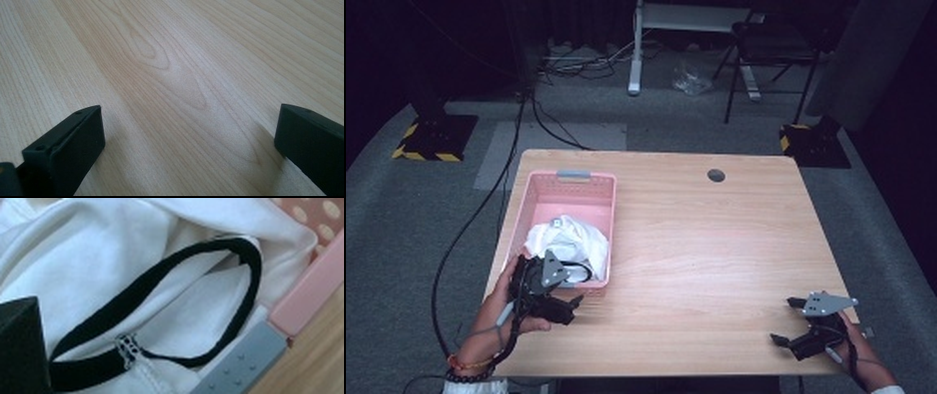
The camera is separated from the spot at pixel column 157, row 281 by 17.7 centimeters.
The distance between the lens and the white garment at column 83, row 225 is 17.5 centimeters.
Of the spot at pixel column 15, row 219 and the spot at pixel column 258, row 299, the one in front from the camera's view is the spot at pixel column 258, row 299.
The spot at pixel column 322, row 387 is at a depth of 18.4 centimeters.
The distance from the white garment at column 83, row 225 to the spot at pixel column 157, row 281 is 3.9 centimeters.
